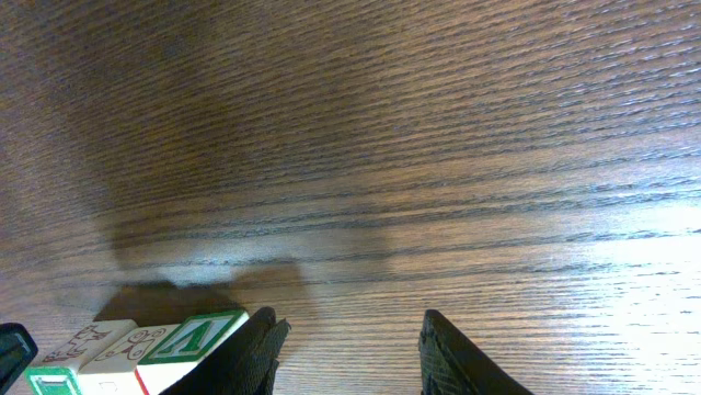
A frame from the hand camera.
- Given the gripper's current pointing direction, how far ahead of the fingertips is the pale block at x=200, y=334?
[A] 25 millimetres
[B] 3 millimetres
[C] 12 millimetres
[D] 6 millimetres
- [A] 25 millimetres
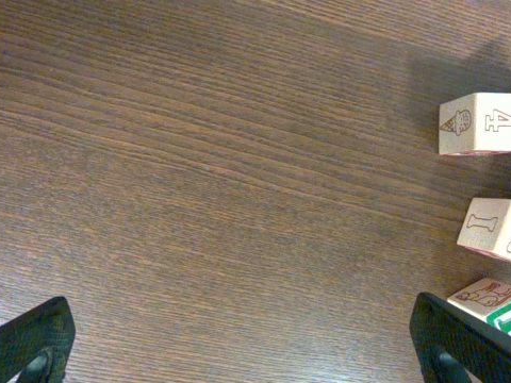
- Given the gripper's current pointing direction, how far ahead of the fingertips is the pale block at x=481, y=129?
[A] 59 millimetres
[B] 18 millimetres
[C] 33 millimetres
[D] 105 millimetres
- [D] 105 millimetres
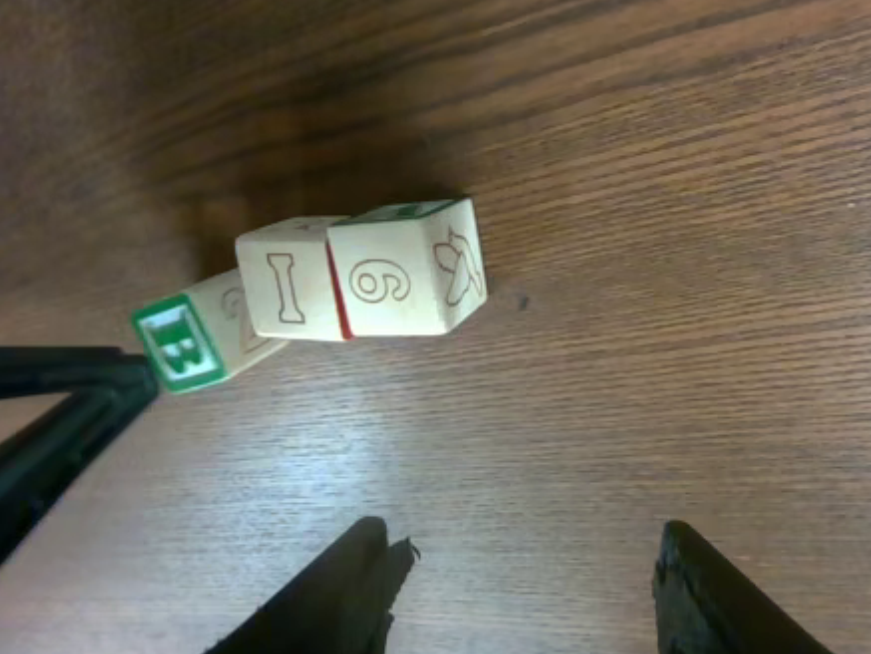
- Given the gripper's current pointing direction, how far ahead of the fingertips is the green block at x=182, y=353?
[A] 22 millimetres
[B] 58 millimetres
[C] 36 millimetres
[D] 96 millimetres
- [D] 96 millimetres
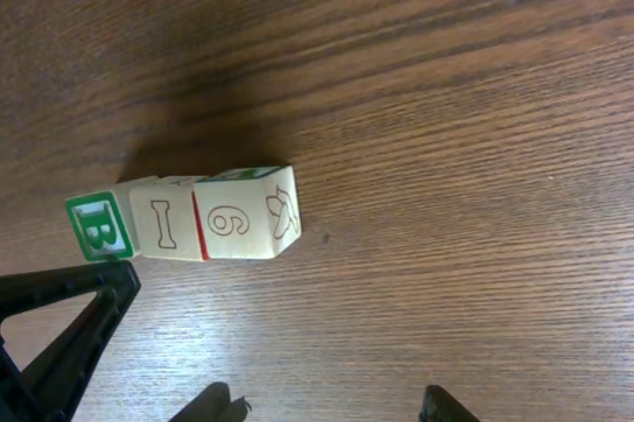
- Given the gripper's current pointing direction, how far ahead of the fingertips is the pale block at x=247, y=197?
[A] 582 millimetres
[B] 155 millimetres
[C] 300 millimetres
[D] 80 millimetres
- [D] 80 millimetres
